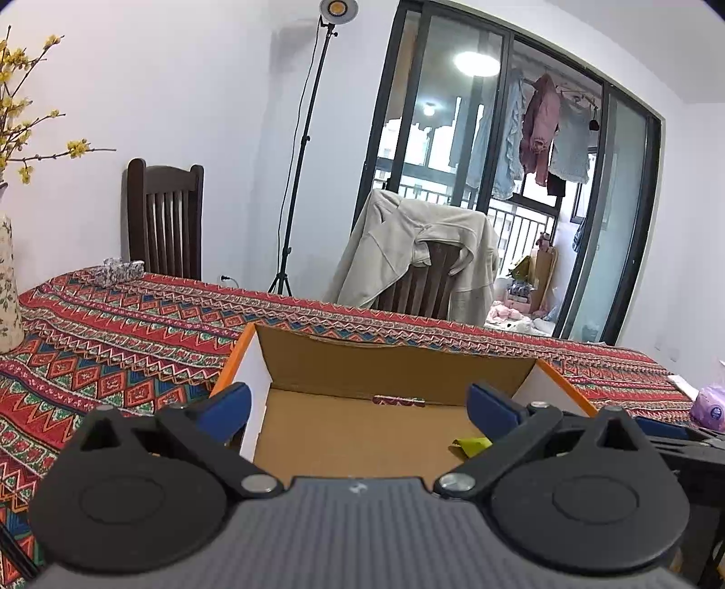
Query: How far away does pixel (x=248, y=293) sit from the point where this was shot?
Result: Around 0.58 metres.
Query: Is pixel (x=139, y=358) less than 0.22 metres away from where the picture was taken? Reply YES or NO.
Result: NO
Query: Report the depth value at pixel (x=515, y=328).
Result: 2.81 metres, roughly.
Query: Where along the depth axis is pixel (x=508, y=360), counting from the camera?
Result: The depth is 0.35 metres.
